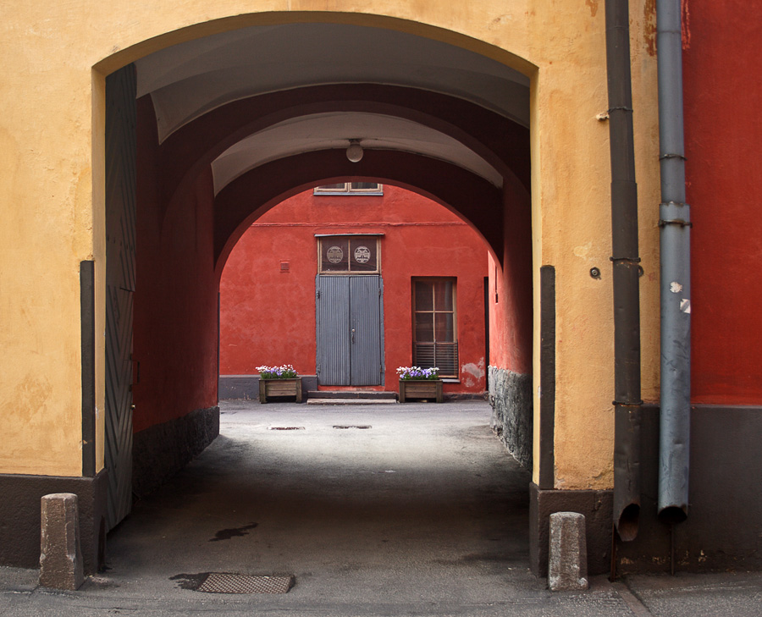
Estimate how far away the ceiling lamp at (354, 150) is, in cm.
913.3
